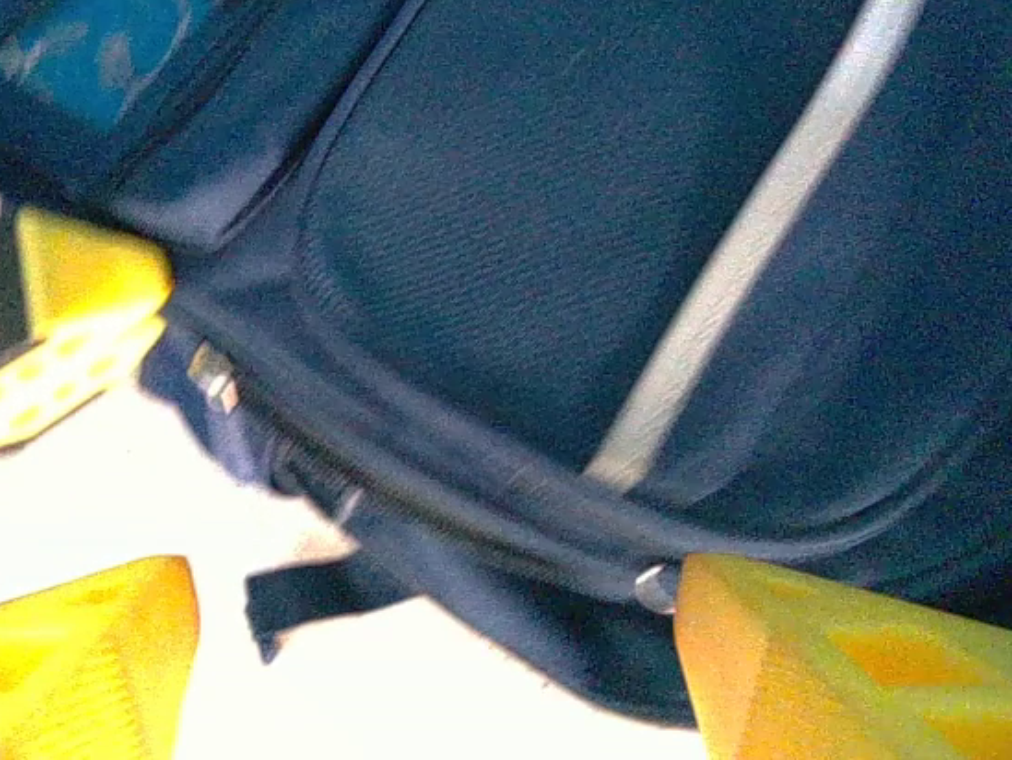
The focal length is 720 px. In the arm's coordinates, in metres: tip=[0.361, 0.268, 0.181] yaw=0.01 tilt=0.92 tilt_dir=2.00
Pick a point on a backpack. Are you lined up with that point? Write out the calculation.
Backpack: at (620, 281)
Going straight down, the gripper lands at: (615, 590)
Error right in the picture ≈ 0.015 m
Error up in the picture ≈ 0.065 m
Picture right, in the arm's axes = (cos(yaw), sin(yaw)) = (cos(0.01), sin(0.01)) = (1.000, 0.010)
Picture up, in the arm's axes = (-sin(yaw), cos(yaw)) = (-0.010, 1.000)
Move = error right × picture right + error up × picture up = 0.015 × (1.000, 0.010) + 0.065 × (-0.010, 1.000) = (0.014, 0.065) m
Goal = tip + move = (0.361, 0.268) + (0.014, 0.065) = (0.375, 0.333) m
Length of the move = √(0.014² + 0.065²) = 0.066 m
Lined up (within 0.02 m)? 0.066 ≥ 0.02, so no
